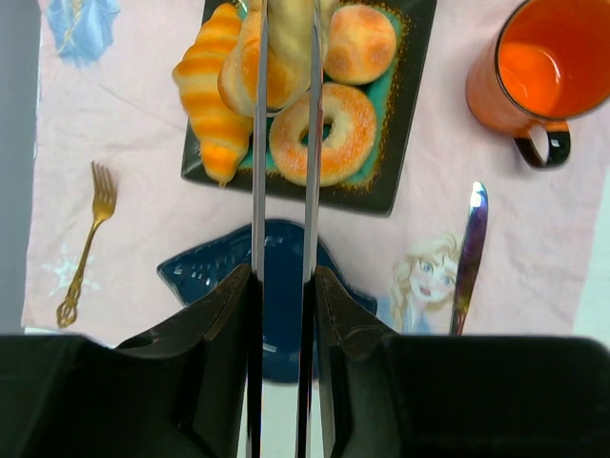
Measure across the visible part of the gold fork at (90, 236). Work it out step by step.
Actual size: about 18.8 cm
Edge pixels: (70, 324), (107, 168)
Size in pixels = sqrt((107 - 70)^2 + (324 - 168)^2) = 160 px
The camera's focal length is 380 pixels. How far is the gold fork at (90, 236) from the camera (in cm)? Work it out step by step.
Distance = focal length * actual size / size in pixels = 380 * 18.8 / 160 = 44.6 cm
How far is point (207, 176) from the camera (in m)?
0.364
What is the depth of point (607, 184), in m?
0.331
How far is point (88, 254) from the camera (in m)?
0.418
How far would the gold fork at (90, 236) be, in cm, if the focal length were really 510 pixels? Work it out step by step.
Distance = focal length * actual size / size in pixels = 510 * 18.8 / 160 = 59.9 cm
